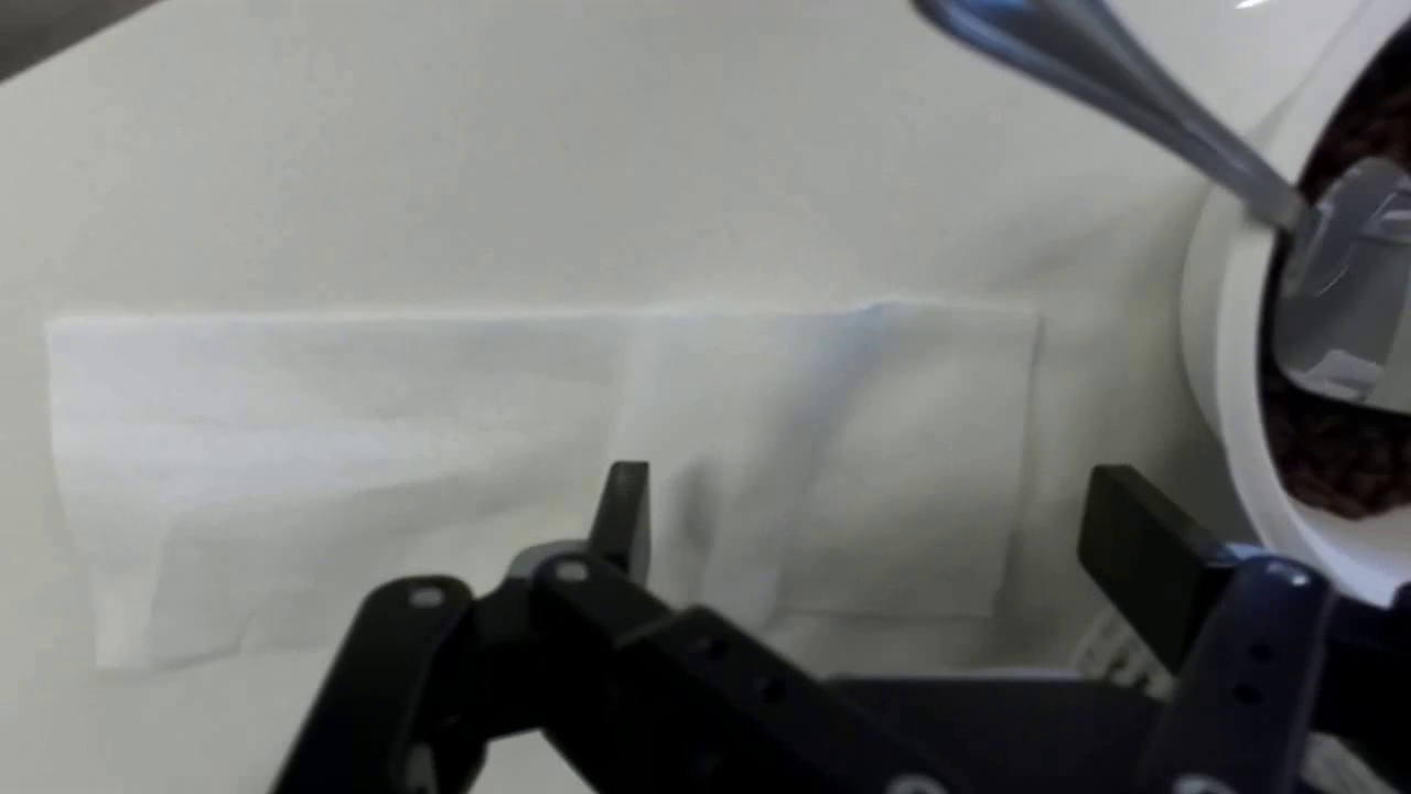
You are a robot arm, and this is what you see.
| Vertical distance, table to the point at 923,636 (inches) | 0.0 |
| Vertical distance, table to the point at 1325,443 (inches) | 0.7 |
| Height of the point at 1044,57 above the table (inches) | 3.3 |
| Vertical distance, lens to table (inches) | 7.4 |
